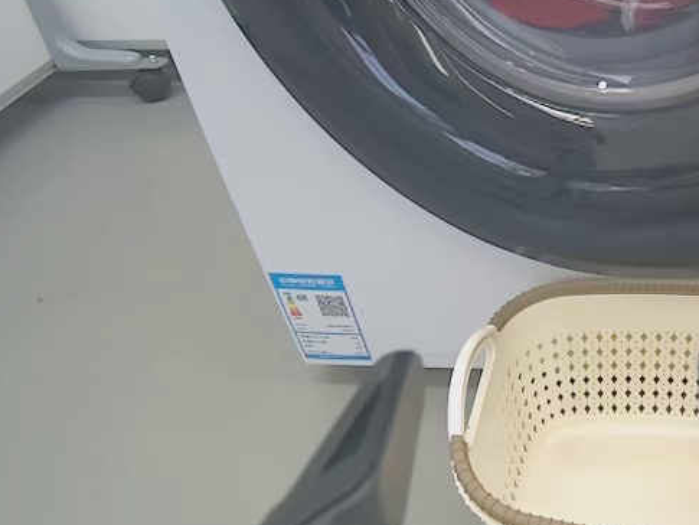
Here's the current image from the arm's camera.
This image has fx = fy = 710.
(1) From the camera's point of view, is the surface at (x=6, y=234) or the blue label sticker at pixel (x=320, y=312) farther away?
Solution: the surface at (x=6, y=234)
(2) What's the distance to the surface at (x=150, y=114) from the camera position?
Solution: ~103.9 centimeters
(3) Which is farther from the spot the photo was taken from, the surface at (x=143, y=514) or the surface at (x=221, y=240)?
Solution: the surface at (x=221, y=240)
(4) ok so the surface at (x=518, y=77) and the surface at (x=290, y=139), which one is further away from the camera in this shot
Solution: the surface at (x=290, y=139)
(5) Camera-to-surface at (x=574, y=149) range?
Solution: ~41.5 centimeters
